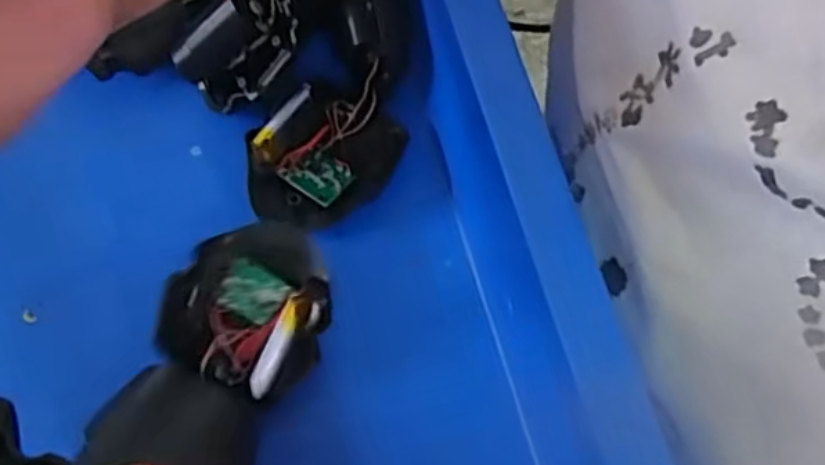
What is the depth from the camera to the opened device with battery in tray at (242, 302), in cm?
28.0
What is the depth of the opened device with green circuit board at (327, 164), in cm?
30.4
